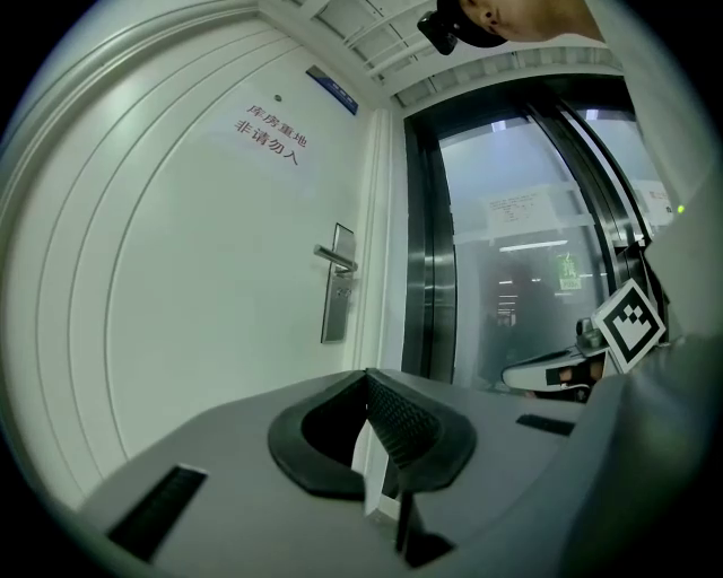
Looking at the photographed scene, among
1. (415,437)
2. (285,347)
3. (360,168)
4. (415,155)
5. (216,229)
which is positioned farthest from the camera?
(415,155)

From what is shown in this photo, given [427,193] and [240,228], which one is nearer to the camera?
[240,228]

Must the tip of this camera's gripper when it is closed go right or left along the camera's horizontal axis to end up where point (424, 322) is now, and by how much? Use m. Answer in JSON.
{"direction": "right", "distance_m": 0.247}

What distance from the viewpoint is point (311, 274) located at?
0.400 meters

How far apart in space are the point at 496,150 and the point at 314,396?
1.257 m

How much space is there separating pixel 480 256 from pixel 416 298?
13.72 inches

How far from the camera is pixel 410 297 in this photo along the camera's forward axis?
0.706 m

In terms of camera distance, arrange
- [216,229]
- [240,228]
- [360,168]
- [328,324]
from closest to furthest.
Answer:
[216,229], [240,228], [328,324], [360,168]

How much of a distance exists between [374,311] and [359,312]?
0.053 metres

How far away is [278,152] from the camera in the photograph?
1.078 feet

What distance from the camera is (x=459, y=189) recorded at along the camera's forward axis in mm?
772

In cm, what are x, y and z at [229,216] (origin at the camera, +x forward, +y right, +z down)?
(26.1, -25.3, -13.6)

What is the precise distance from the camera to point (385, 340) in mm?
569

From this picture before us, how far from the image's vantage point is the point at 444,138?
88.5cm

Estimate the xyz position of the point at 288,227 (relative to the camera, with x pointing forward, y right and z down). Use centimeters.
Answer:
(35.8, -17.1, -13.8)

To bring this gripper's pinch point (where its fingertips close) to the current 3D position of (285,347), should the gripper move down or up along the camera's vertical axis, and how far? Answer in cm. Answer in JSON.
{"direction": "down", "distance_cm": 7.4}

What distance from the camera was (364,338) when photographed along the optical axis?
1.569 ft

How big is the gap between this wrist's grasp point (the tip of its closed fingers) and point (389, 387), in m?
0.029

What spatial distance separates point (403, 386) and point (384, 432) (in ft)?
0.108

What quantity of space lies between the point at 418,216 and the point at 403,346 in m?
0.623

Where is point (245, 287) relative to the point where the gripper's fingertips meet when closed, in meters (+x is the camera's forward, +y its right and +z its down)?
(0.176, -0.231, -0.055)

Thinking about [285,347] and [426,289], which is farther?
[426,289]

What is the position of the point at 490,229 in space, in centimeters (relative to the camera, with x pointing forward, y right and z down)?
(64.5, 57.1, -26.3)

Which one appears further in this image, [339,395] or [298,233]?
[298,233]

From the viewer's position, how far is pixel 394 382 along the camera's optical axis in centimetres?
8.7

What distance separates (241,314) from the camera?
0.905 ft

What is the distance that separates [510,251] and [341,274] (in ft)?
2.280
